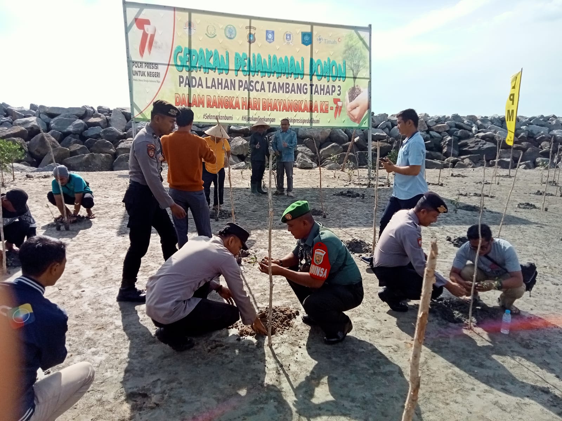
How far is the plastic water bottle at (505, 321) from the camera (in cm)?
334.0
